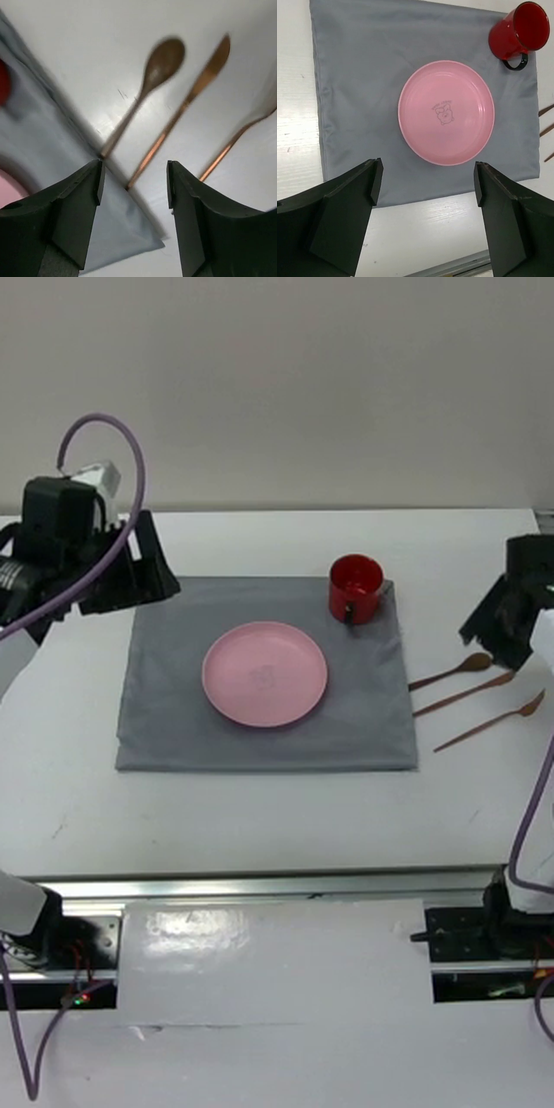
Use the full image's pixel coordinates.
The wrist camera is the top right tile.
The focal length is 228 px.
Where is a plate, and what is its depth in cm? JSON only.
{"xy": [446, 112], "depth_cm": 45.0}
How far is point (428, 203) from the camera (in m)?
0.452
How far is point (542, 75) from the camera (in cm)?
54.3
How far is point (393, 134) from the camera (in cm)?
41.4
